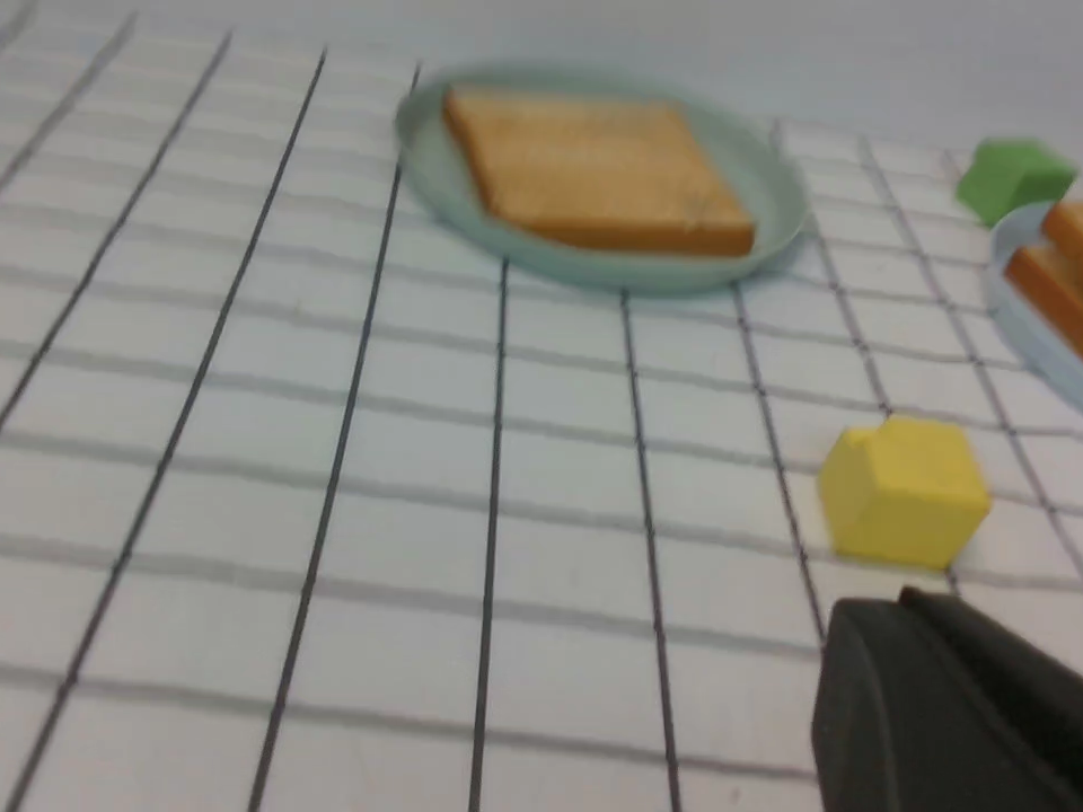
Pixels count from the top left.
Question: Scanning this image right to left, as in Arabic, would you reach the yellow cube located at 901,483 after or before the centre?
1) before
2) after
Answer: 1) before

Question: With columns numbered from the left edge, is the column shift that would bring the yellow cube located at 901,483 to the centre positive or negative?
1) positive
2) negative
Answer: 2) negative

